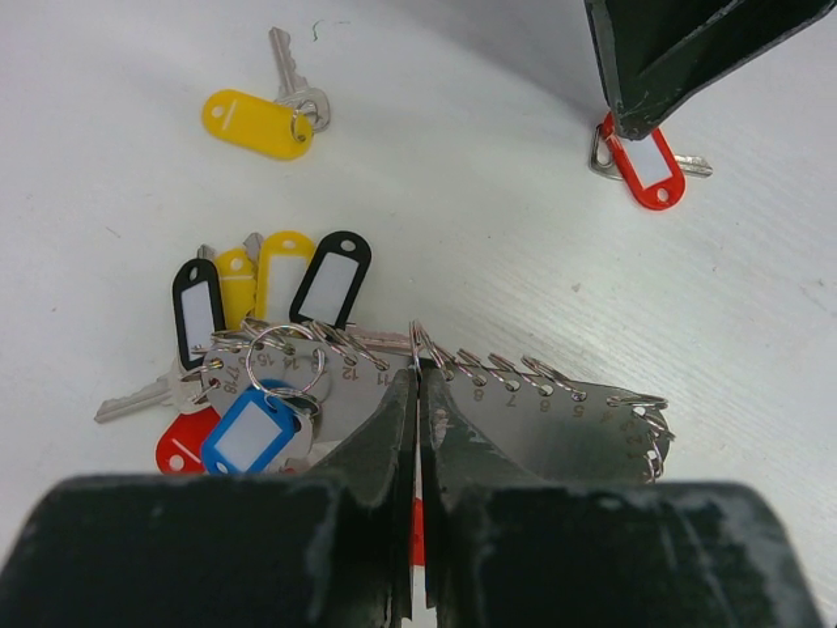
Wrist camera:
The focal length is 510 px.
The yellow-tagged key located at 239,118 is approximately 2.1 centimetres in width.
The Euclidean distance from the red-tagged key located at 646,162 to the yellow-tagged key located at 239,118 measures 17.2 centimetres.
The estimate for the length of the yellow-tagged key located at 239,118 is 4.8 centimetres.
